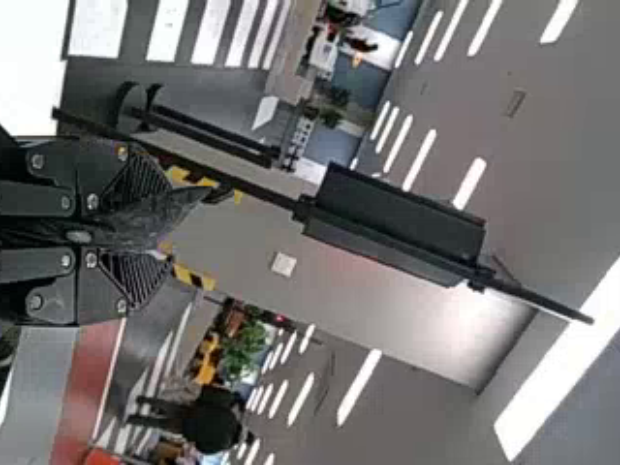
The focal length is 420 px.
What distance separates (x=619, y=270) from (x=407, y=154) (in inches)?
215.02

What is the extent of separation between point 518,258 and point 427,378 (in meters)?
1.310

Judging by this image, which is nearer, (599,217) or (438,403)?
(599,217)

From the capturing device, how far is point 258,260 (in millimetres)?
2499

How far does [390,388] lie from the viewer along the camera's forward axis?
4.230 meters

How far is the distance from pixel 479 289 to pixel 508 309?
3.256ft

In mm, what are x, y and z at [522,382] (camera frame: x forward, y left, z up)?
(2412, -1218, -865)

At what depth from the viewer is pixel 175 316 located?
6030 millimetres

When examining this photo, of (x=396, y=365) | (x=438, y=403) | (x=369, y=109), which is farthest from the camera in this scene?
(x=369, y=109)

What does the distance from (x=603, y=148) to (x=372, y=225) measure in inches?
70.12

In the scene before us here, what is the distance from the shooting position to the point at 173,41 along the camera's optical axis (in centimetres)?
254.4

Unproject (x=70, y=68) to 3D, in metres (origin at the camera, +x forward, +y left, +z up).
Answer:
(1.691, 0.981, 0.673)

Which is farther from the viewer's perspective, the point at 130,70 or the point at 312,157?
the point at 312,157

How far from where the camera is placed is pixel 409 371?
12.968ft

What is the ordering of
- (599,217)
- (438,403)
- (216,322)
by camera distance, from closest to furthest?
(599,217)
(438,403)
(216,322)

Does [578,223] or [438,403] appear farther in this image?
[438,403]

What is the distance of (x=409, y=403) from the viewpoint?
3667mm

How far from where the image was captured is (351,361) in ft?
18.321

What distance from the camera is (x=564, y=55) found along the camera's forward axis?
3.321m

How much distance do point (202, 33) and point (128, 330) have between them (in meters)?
2.780

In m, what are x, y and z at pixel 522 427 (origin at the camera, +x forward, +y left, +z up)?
(2.271, -1.148, -1.057)

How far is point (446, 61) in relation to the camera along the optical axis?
23.188 feet

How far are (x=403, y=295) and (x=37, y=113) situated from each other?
7.428 ft
